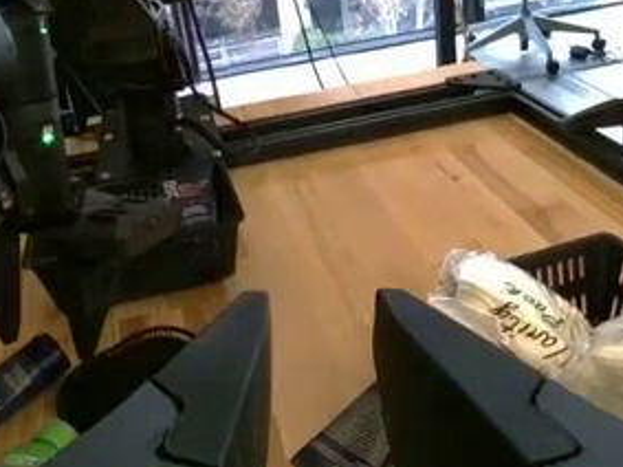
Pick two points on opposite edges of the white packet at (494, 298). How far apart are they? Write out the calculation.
True size ≈ 7.5 cm
Opposite edges: (443, 267), (582, 352)
Apparent size = √((582 - 443)² + (352 - 267)²) = 163 px
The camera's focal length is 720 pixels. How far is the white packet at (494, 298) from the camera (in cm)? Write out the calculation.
Depth = focal length · true size / apparent size = 720 · 7.5 / 163 = 33.1 cm
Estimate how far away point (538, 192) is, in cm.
58.0
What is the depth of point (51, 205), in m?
0.405
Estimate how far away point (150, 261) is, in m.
0.500
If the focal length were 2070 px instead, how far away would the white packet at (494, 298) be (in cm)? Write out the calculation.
Depth = focal length · true size / apparent size = 2070 · 7.5 / 163 = 95.2 cm
